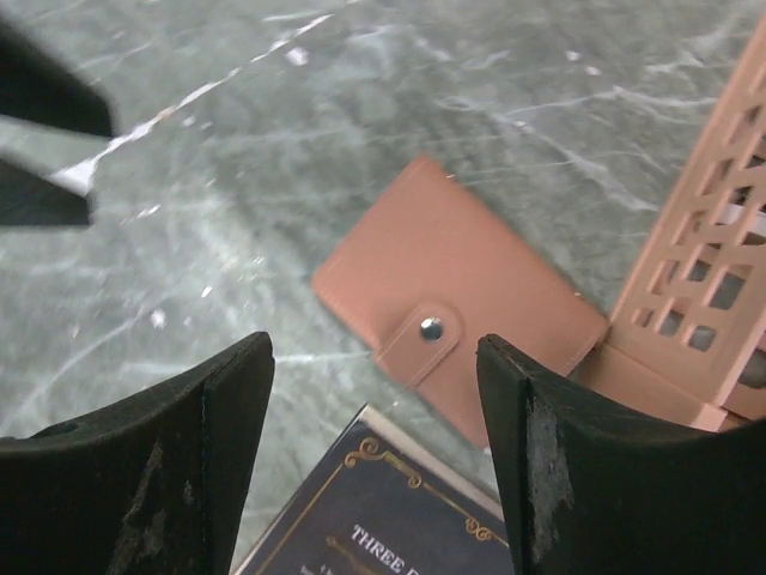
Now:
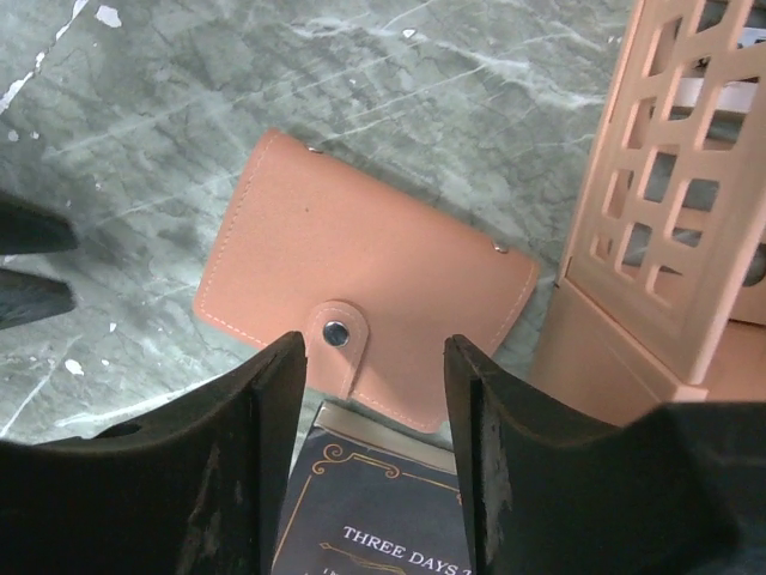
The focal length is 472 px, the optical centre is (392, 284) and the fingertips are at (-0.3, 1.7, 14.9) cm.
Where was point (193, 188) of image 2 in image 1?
[314, 196]
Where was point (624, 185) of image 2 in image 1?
[669, 270]
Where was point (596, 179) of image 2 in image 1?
[644, 266]
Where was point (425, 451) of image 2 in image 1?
[447, 470]
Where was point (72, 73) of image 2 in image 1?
[253, 88]
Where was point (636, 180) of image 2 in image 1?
[681, 267]
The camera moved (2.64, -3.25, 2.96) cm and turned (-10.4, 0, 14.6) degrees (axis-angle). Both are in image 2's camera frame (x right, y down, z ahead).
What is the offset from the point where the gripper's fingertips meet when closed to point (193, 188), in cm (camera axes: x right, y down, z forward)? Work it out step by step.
Same point in image 1: (314, 196)
Lens distortion: small
Corrected for the turn = (314, 196) rotated by (10.4, 0, -14.6) degrees = (278, 128)
Parallax in x = 278 - 193 = 85 px
Pixels from centre = 278 - 392 = -114 px
Depth = (focal length * move right - pixels from centre * move ahead) / parallax = (472 * 2.64 - (-114) * 2.96) / 85 = (1246.08 - (-337.44)) / 85 = 1583.52 / 85 = 18.6 cm
Right of the camera = (x - centre x) * depth / focal length = (193 - 392) * 18.6 / 472 = -7.8 cm
Down from the camera = (y - centre y) * depth / focal length = (188 - 284) * 18.6 / 472 = -3.8 cm
Offset = (right, down, depth) - fingertips = (-7.8, -3.8, 18.6) - (-0.3, 1.7, 14.9) = (-7.5, -5.5, 3.7) cm
Between the fingers? no
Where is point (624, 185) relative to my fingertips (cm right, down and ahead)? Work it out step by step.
Same point in image 1: (669, 270)
Lens distortion: small
Corrected for the turn = (669, 270) rotated by (10.4, 0, -14.6) degrees = (655, 111)
Parallax in y = 111 - 185 = -74 px
Pixels from centre = 111 - 284 = -173 px
Depth = (focal length * move down - pixels from centre * move ahead) / parallax = (472 * (-3.25) - (-173) * 2.96) / (-74) = (-1534 - (-512.08)) / (-74) = -1021.92 / (-74) = 13.8 cm
Right of the camera = (x - centre x) * depth / focal length = (624 - 392) * 13.8 / 472 = 6.8 cm
Down from the camera = (y - centre y) * depth / focal length = (185 - 284) * 13.8 / 472 = -2.9 cm
Offset = (right, down, depth) - fingertips = (6.8, -2.9, 13.8) - (-0.3, 1.7, 14.9) = (7.1, -4.6, -1.1) cm
Between the fingers? no
